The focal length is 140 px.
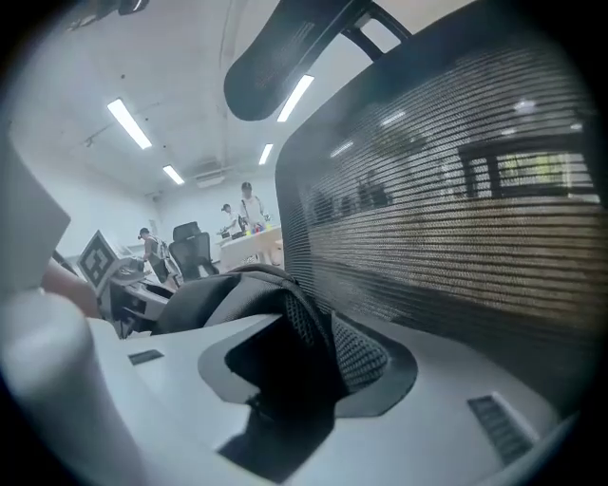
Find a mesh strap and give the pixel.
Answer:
(309, 327)

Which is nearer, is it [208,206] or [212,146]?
[212,146]

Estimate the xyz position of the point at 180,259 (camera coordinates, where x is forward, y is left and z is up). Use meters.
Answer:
(1.303, 1.404, -0.208)

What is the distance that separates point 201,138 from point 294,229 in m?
4.43

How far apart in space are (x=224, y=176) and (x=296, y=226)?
18.154 feet

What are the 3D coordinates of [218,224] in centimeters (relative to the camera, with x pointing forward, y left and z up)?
(463.3, 310.0, 59.4)

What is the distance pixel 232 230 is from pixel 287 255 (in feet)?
15.46

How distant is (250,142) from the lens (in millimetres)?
3916

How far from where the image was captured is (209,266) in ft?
5.32

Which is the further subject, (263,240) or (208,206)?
(208,206)

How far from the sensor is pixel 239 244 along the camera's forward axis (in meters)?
1.71

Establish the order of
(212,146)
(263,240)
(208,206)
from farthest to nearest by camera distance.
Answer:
(208,206) > (212,146) > (263,240)

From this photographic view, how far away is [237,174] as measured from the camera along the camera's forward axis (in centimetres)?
468.1

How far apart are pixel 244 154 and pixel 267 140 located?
0.96m

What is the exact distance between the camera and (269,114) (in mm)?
161

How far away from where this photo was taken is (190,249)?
4.617ft

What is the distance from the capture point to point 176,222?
3.94 meters

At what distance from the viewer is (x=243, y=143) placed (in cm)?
381.7
